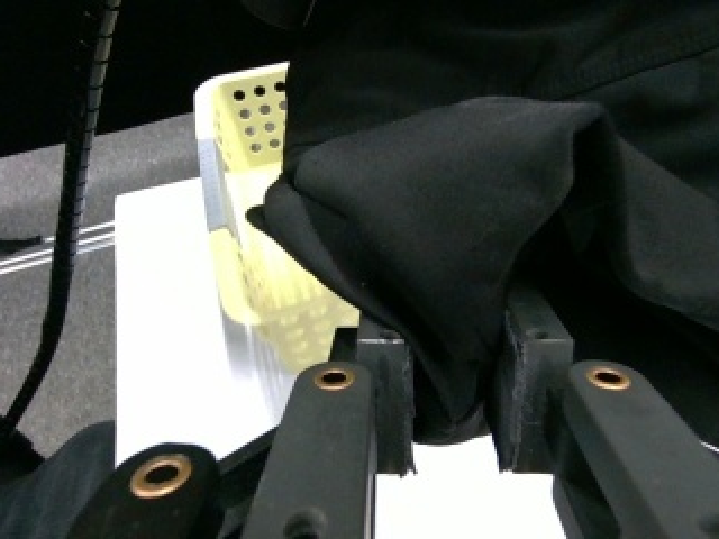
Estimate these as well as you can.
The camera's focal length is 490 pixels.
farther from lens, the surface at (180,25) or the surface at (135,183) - the surface at (135,183)
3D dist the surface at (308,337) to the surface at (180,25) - 46.9 in
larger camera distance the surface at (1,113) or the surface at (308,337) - the surface at (1,113)
